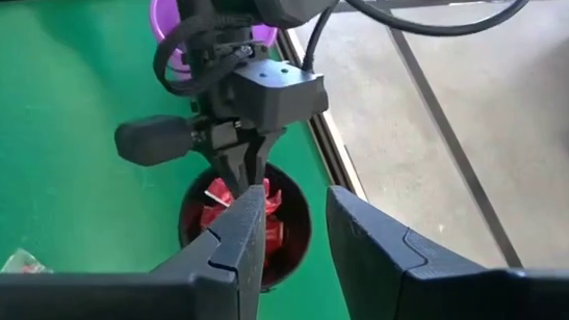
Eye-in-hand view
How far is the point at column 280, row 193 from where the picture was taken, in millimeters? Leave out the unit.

433

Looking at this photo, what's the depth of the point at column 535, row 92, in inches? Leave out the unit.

79

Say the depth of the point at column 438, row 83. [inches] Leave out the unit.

73

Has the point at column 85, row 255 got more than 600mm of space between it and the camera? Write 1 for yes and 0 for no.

0

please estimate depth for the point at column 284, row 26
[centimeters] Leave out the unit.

21

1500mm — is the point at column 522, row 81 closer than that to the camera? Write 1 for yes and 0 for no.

0

